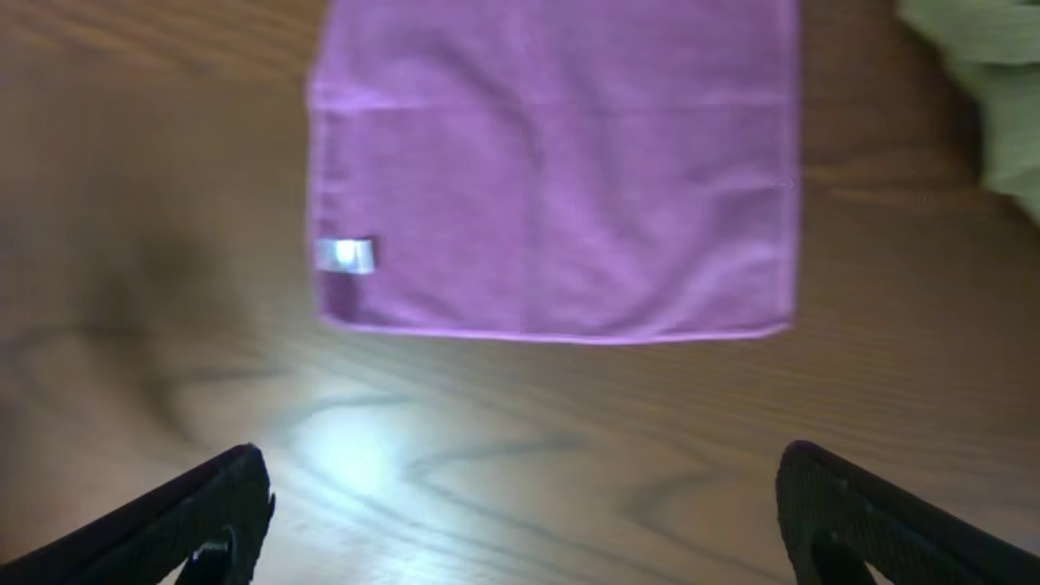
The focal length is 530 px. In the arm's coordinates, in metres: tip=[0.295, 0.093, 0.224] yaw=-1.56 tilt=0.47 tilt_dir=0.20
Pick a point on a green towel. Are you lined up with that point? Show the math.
Green towel: at (983, 31)
Going straight down, the gripper lands at: (553, 357)
Gap right in the image ≈ 0.223 m
Gap up in the image ≈ 0.174 m
Image right, in the arm's axes = (cos(yaw), sin(yaw)) = (cos(-1.56), sin(-1.56)) = (0.011, -1.000)
Image up, in the arm's axes = (-sin(yaw), cos(yaw)) = (1.000, 0.011)
Move = gap right · image right + gap up · image up = 0.223 · (0.011, -1.000) + 0.174 · (1.000, 0.011) = (0.176, -0.221) m
New position = tip + move = (0.295, 0.093) + (0.176, -0.221) = (0.471, -0.128) m
Distance to move = √(0.176² + (-0.221)²) = 0.283 m
Lined up (within 0.02 m)? 0.283 ≥ 0.02, so no
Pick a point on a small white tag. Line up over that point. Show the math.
Small white tag: at (345, 257)
Going straight down, the gripper lands at: (553, 357)
Gap right in the image ≈ -0.134 m
Gap up in the image ≈ 0.063 m
Image right, in the arm's axes = (cos(yaw), sin(yaw)) = (cos(-1.56), sin(-1.56)) = (0.011, -1.000)
Image up, in the arm's axes = (-sin(yaw), cos(yaw)) = (1.000, 0.011)
Move = gap right · image right + gap up · image up = -0.134 · (0.011, -1.000) + 0.063 · (1.000, 0.011) = (0.062, 0.135) m
New position = tip + move = (0.295, 0.093) + (0.062, 0.135) = (0.357, 0.228) m
Distance to move = √(0.062² + 0.135²) = 0.149 m
Lined up to begin with (within 0.02 m)? 0.149 ≥ 0.02, so no
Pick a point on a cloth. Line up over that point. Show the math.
Cloth: at (554, 137)
Going straight down, the gripper lands at: (553, 357)
Gap right in the image ≈ 0.001 m
Gap up in the image ≈ 0.136 m
Image right, in the arm's axes = (cos(yaw), sin(yaw)) = (cos(-1.56), sin(-1.56)) = (0.011, -1.000)
Image up, in the arm's axes = (-sin(yaw), cos(yaw)) = (1.000, 0.011)
Move = gap right · image right + gap up · image up = 0.001 · (0.011, -1.000) + 0.136 · (1.000, 0.011) = (0.136, 0.000) m
New position = tip + move = (0.295, 0.093) + (0.136, 0.000) = (0.431, 0.093) m
Distance to move = √(0.136² + 0.000²) = 0.136 m
Lined up to begin with (within 0.02 m)? 0.136 ≥ 0.02, so no
